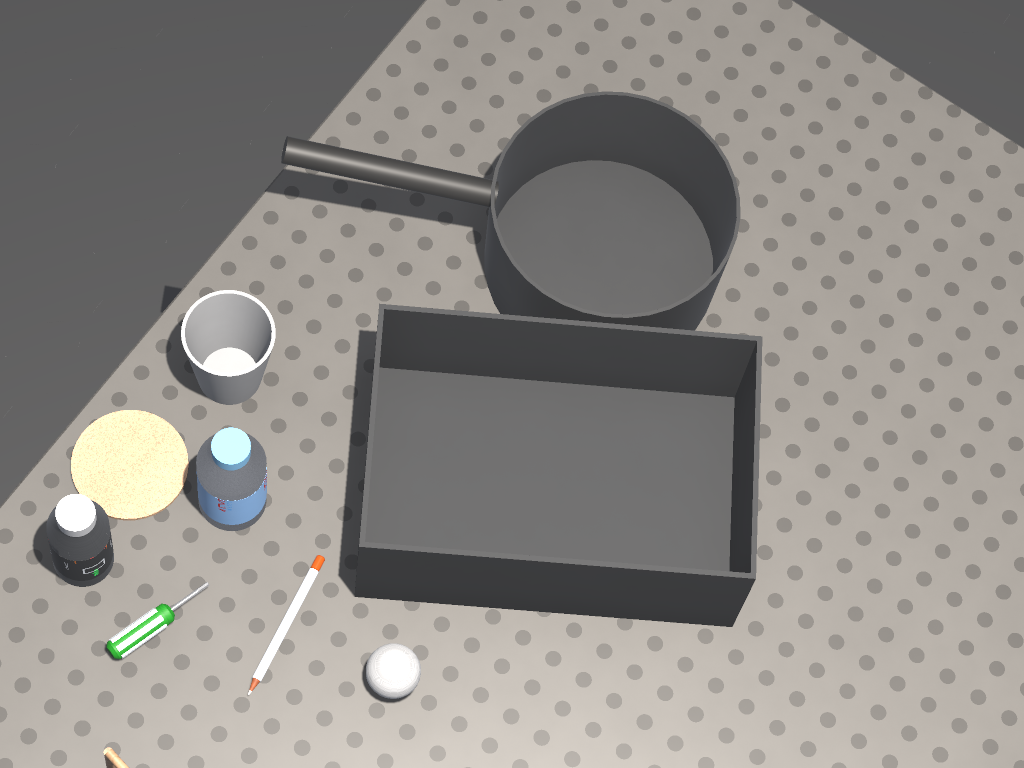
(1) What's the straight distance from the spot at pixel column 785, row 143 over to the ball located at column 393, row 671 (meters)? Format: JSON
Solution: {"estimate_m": 0.59}
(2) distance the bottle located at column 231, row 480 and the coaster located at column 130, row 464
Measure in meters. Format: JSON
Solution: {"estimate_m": 0.13}
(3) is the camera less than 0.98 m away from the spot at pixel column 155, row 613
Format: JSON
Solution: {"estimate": false}
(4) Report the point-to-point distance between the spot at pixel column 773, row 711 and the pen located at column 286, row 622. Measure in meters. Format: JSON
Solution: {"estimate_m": 0.39}
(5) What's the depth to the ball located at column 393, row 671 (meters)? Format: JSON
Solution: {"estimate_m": 2.21}
